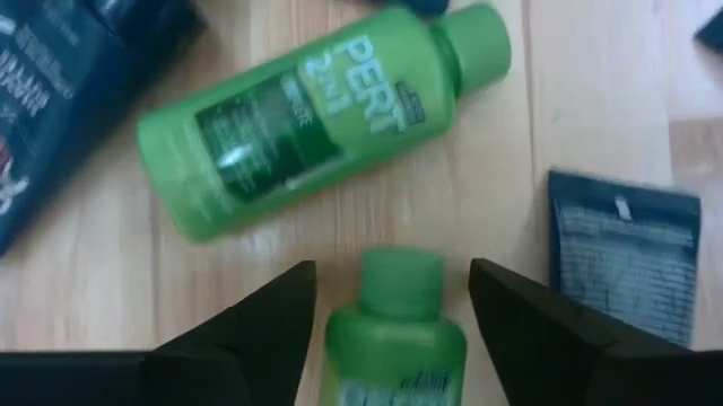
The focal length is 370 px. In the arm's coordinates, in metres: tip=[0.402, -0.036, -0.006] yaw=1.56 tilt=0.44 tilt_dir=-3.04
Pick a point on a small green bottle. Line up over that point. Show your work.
Small green bottle: pixel (392, 328)
Where the gripper would land: (397, 270)
Error right in the picture ≈ -0.002 m
Error up in the picture ≈ -0.011 m
Picture right, in the arm's axes = (cos(yaw), sin(yaw)) = (cos(1.56), sin(1.56)) = (0.011, 1.000)
Picture up, in the arm's axes = (-sin(yaw), cos(yaw)) = (-1.000, 0.011)
Move = error right * picture right + error up * picture up = -0.002 * (0.011, 1.000) + (-0.011) * (-1.000, 0.011) = (0.011, -0.002) m
Goal = tip + move = (0.402, -0.036) + (0.011, -0.002) = (0.413, -0.038) m
Distance to move = sqrt(0.011^2 + (-0.002)^2) = 0.011 m
Already lined up (within 0.02 m)? 0.011 < 0.02, so yes
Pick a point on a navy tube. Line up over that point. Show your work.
Navy tube: pixel (624, 248)
Where the gripper would land: (397, 270)
Error right in the picture ≈ 0.064 m
Error up in the picture ≈ 0.007 m
Picture right, in the arm's axes = (cos(yaw), sin(yaw)) = (cos(1.56), sin(1.56)) = (0.011, 1.000)
Picture up, in the arm's axes = (-sin(yaw), cos(yaw)) = (-1.000, 0.011)
Move = error right * picture right + error up * picture up = 0.064 * (0.011, 1.000) + 0.007 * (-1.000, 0.011) = (-0.006, 0.064) m
Goal = tip + move = (0.402, -0.036) + (-0.006, 0.064) = (0.396, 0.028) m
Distance to move = sqrt((-0.006)^2 + 0.064^2) = 0.064 m
Already lined up (within 0.02 m)? 0.064 >= 0.02, so no
